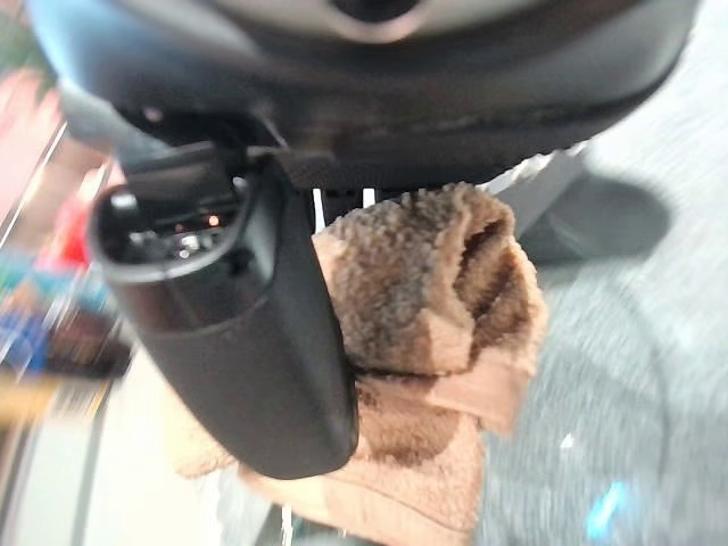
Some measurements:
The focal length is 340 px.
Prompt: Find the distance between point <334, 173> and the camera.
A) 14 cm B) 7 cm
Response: B

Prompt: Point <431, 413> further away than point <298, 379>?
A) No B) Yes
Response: B

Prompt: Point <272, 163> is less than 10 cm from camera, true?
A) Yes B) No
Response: A

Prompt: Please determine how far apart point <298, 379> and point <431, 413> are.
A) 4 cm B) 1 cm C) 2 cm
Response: A

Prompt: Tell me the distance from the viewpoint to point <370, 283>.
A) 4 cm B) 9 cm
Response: B

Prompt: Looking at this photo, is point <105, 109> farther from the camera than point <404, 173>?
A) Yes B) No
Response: B

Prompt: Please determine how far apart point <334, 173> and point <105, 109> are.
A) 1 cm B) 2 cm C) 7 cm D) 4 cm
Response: D

